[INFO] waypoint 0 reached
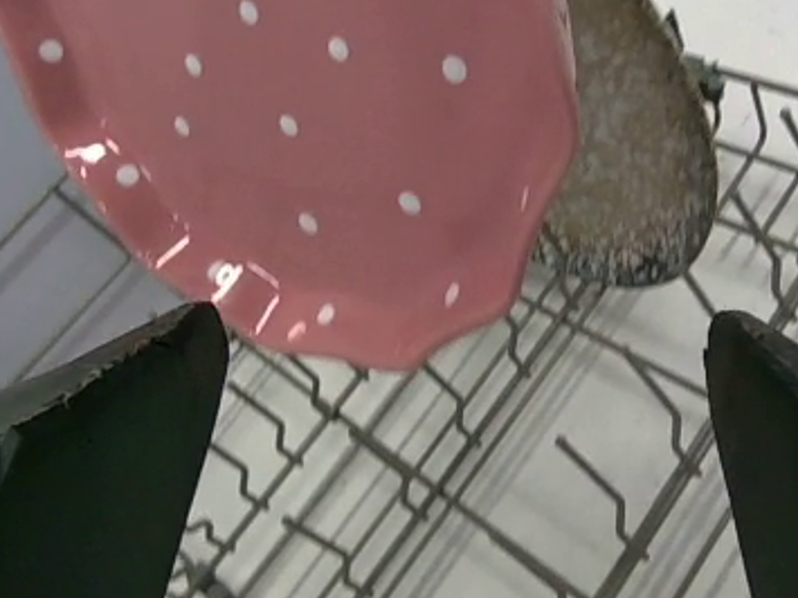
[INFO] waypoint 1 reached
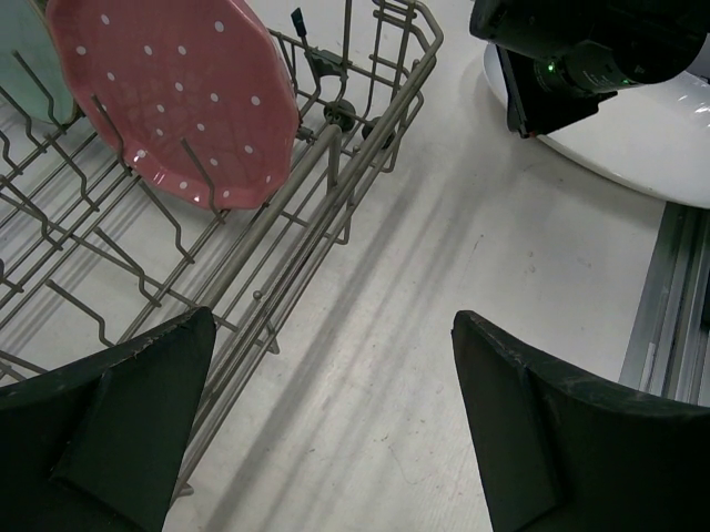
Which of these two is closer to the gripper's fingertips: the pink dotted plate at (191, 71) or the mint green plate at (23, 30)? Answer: pink dotted plate
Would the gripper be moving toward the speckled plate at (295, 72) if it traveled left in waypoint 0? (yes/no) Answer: yes
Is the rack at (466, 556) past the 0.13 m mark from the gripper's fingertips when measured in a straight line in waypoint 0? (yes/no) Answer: yes
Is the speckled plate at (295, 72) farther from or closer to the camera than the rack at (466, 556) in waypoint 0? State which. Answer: closer
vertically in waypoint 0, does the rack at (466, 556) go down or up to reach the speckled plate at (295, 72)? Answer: up
